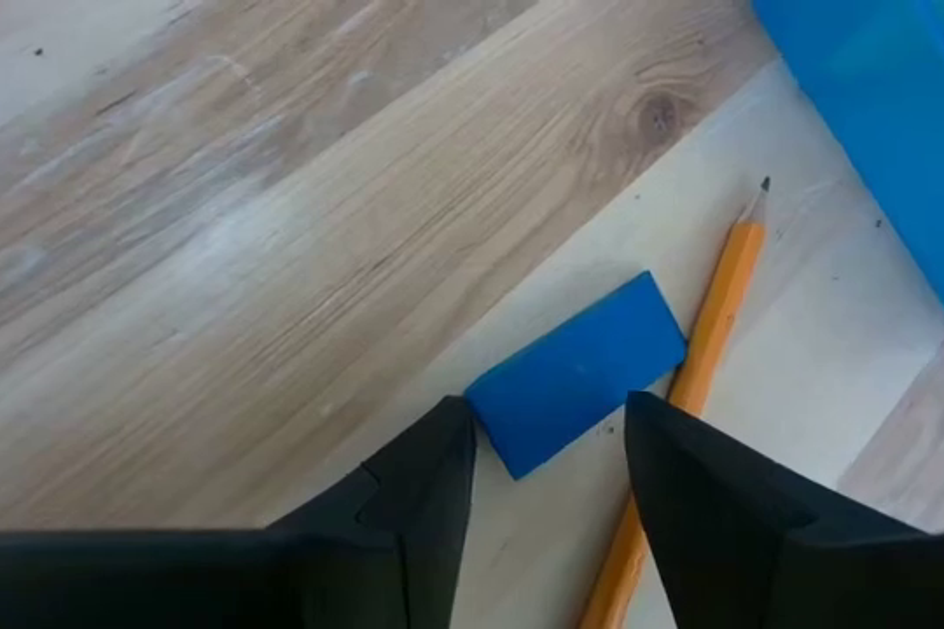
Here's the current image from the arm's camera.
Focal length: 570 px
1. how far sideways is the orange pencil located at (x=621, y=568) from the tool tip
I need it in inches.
Right by 0.6in.
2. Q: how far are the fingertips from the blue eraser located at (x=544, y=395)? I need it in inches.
Around 0.2in.
